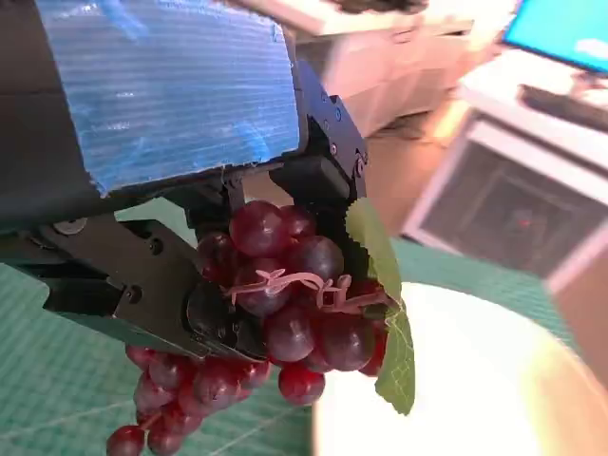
Please tell me the depth of the point at (93, 419) as seen from the camera. Reply in plain English.
=> Approximately 237 millimeters.
Give me the depth of the point at (71, 368). Reply in plain English.
=> About 257 millimeters.
How much farther into the scene does the point at (518, 133) lie than the point at (372, 405)? Reply in plain English.
=> Approximately 825 millimeters.
Of the point at (479, 406) and the point at (29, 351), which sits deeper in the scene? Reply in plain English.
=> Probably the point at (479, 406).
What's the camera's distance to the point at (569, 251)? Reply in plain English.
=> The depth is 1260 millimeters.
Tell me how far it is between the point at (518, 133) and the point at (93, 419). Reply in plain English.
=> I get 1254 millimeters.
